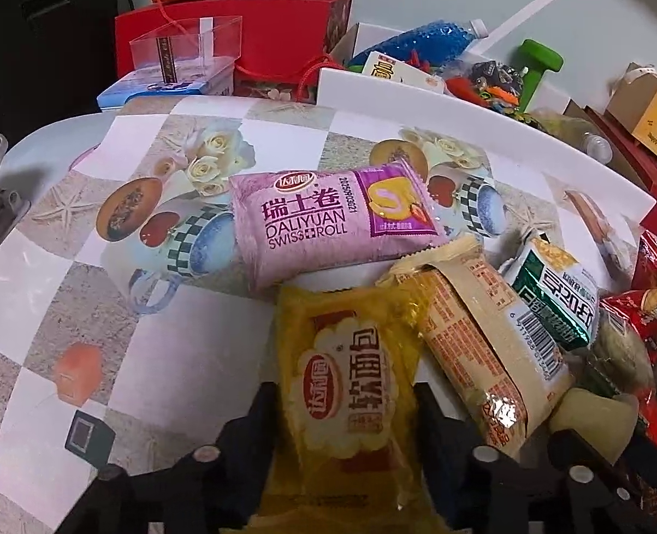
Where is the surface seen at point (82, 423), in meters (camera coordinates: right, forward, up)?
(-0.106, 0.103, -0.062)

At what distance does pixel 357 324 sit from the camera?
9.9 cm

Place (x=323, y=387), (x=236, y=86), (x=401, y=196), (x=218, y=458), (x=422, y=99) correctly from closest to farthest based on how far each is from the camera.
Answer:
(x=218, y=458)
(x=323, y=387)
(x=401, y=196)
(x=422, y=99)
(x=236, y=86)

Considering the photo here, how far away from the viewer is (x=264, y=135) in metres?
0.212

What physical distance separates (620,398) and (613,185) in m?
0.264

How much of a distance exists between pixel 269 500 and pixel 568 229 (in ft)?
0.860

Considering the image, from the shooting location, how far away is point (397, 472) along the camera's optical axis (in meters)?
0.078

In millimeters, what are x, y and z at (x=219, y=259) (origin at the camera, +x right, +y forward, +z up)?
(-54, 162, 4)

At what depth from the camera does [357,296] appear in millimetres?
111

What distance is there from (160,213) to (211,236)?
0.039m

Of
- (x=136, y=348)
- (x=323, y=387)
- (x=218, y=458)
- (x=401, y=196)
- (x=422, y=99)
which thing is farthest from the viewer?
(x=422, y=99)

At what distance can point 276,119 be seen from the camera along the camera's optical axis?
22.1 centimetres

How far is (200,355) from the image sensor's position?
0.429 ft

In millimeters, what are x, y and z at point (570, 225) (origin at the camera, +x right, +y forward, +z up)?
(190, 215, 39)

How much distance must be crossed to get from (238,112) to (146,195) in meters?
0.091

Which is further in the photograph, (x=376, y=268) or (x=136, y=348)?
(x=376, y=268)

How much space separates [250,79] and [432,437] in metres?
0.426

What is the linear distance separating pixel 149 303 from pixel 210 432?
0.223 feet

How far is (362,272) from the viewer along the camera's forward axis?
0.166 meters

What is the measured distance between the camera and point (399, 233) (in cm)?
15.1

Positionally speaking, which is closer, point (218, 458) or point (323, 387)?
point (218, 458)

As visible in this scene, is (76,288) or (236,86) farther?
(236,86)

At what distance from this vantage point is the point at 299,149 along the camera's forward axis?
20.8 centimetres
